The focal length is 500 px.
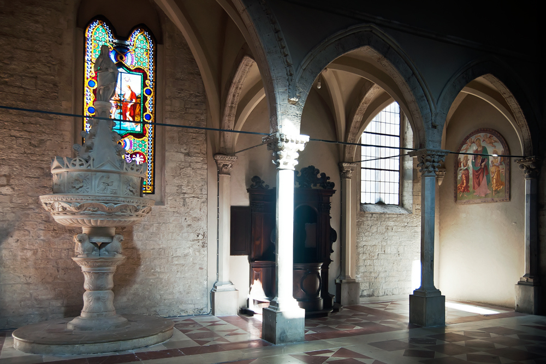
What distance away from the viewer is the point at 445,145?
1167 cm

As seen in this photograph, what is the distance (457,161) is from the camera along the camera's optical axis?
37.4 feet

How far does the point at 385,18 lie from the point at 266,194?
3624 millimetres

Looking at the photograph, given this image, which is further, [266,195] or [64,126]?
[266,195]

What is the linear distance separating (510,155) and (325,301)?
4.86 m

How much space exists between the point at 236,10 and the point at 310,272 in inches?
185

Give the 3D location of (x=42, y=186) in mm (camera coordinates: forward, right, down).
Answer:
(7465, -3447, 65)

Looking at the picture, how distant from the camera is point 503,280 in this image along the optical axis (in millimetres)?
10180

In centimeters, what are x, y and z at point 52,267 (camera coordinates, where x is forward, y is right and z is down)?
(751, -331, 129)

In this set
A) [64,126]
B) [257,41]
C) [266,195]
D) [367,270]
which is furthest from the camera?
[367,270]

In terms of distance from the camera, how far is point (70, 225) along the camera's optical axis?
623 centimetres

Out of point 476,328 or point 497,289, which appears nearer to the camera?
point 476,328

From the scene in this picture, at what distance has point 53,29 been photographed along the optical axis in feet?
25.2

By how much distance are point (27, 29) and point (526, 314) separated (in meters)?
9.72

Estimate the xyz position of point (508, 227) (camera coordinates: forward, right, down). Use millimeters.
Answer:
(10148, 4786, 921)

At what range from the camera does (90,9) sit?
26.8 feet

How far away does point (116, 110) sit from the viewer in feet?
27.7

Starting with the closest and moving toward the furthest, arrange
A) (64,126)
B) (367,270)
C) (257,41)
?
(257,41), (64,126), (367,270)

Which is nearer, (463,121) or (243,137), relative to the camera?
(243,137)

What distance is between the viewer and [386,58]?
761 centimetres

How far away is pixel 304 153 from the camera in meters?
10.2

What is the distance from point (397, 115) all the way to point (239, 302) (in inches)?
229

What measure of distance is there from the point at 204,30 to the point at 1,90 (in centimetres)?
318
